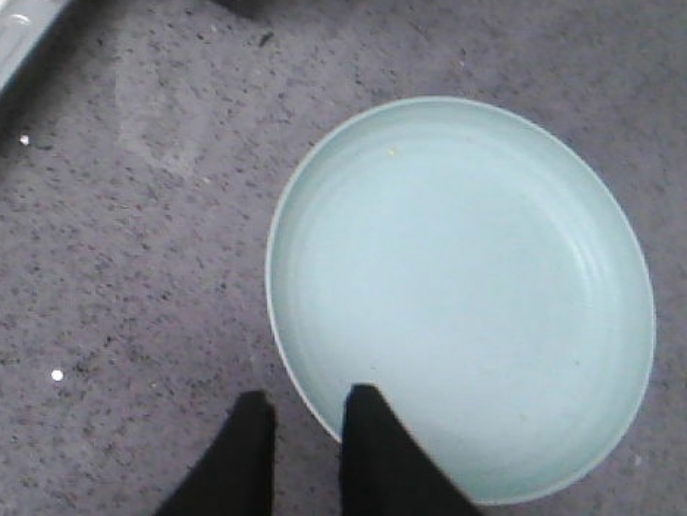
distance from camera to the plate seen at <473, 275> (cm) = 37.4
the plate seen at <473, 275>–pixel <72, 327> distance (cm) = 19.7
pixel <35, 96> observed depth (cm) = 33.3
pixel <394, 506> observed depth (cm) = 8.0
sensor-to-pixel <493, 108> distance (cm) = 38.0
